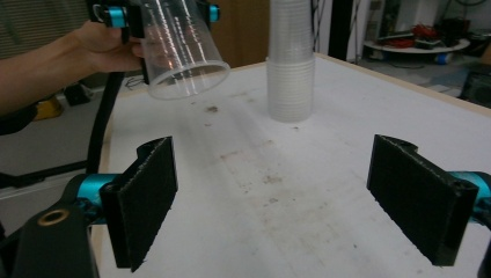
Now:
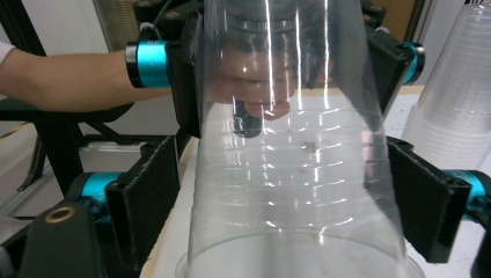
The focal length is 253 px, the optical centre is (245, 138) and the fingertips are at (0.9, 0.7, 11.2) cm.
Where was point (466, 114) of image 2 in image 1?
[293, 52]
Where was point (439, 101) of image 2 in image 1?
[277, 48]
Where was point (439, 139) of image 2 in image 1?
[286, 72]
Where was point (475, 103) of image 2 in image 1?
[295, 44]
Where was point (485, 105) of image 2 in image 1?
[301, 44]
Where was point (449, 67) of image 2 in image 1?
[277, 25]
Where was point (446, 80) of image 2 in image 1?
[277, 33]
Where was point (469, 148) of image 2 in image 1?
[304, 73]
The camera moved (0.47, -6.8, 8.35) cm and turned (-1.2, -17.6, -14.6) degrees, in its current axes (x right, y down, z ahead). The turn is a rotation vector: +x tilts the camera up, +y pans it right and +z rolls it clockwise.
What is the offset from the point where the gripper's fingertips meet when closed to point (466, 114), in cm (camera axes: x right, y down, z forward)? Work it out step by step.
In image 1: (293, 52)
Lens distortion: small
Without the rotation = (293, 52) rotated by (1.2, 17.6, 14.6) degrees = (406, 62)
Disparity in x = 406 - 466 = -60 px
Pixels from centre = 406 - 245 = 161 px
Depth = (focal length × move right - pixels from centre × move ahead) / disparity = (253 × 0.47 - 161 × 8.35) / (-60) = (118.91 - 1344.35) / (-60) = -1225.44 / (-60) = 20.4 cm
Right of the camera ≈ 18.1 cm
Down from the camera ≈ -2.0 cm
From the fingertips = (right, down, depth) - fingertips = (18.1, -2.0, 20.4) - (0.9, 0.7, 11.2) = (17.2, -2.7, 9.2) cm
Between the fingers? no
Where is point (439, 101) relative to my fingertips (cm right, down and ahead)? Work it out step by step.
In image 1: (277, 48)
Lens distortion: small
Without the rotation = (277, 48) rotated by (1.2, 17.6, 14.6) degrees = (388, 55)
Disparity in x = 388 - 439 = -51 px
Pixels from centre = 388 - 245 = 143 px
Depth = (focal length × move right - pixels from centre × move ahead) / disparity = (253 × 0.47 - 143 × 8.35) / (-51) = (118.91 - 1194.05) / (-51) = -1075.14 / (-51) = 21.1 cm
Right of the camera ≈ 16.4 cm
Down from the camera ≈ -3.1 cm
From the fingertips = (right, down, depth) - fingertips = (16.4, -3.1, 21.1) - (0.9, 0.7, 11.2) = (15.5, -3.8, 9.9) cm
Between the fingers? no
